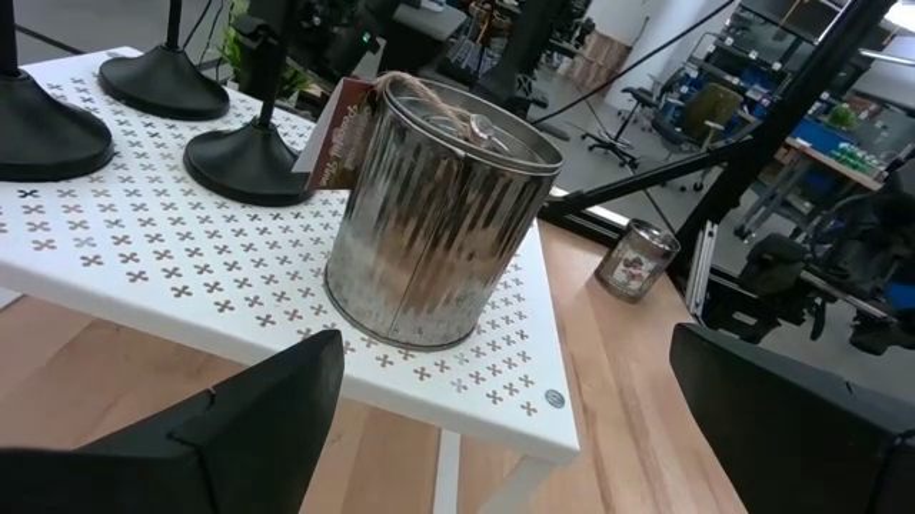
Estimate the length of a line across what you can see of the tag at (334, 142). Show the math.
True size ≈ 4.8 cm
Endpoints: (319, 188), (357, 79)
Apparent size = √((357 - 319)² + (188 - 79)²) = 115 px
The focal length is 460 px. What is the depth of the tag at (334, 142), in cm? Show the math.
Distance from the camera = focal length · true size / apparent size = 460 · 4.8 / 115 = 19.2 cm
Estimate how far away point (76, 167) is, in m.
0.197
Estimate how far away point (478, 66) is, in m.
1.017
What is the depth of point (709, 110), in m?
4.110
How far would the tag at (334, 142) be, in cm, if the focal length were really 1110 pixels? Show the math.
Distance from the camera = focal length · true size / apparent size = 1110 · 4.8 / 115 = 46.3 cm
